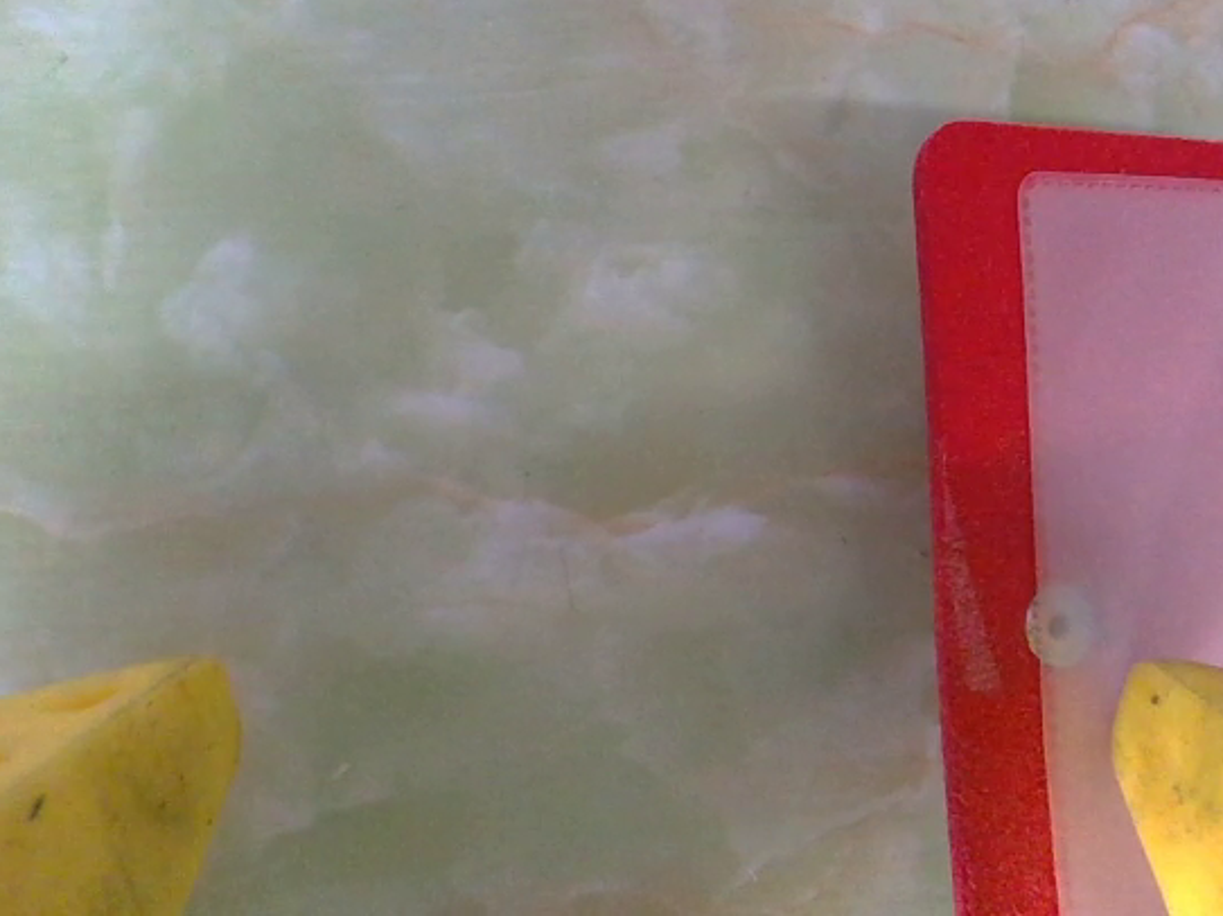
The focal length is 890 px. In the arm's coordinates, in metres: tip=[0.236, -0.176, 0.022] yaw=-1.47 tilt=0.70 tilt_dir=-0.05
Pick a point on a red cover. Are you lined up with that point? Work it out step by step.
Red cover: pixel (971, 170)
Spot straight below the gripper: (663, 640)
Error right in the image ≈ 0.037 m
Error up in the image ≈ 0.060 m
Image right, in the arm's axes = (cos(yaw), sin(yaw)) = (cos(-1.47), sin(-1.47)) = (0.101, -0.995)
Image up, in the arm's axes = (-sin(yaw), cos(yaw)) = (0.995, 0.101)
Move = error right × image right + error up × image up = 0.037 × (0.101, -0.995) + 0.060 × (0.995, 0.101) = (0.063, -0.031) m
New position = tip + move = (0.236, -0.176) + (0.063, -0.031) = (0.299, -0.207) m
Length of the move = √(0.063² + (-0.031)²) = 0.070 m
Lined up (within 0.02 m)? 0.070 ≥ 0.02, so no
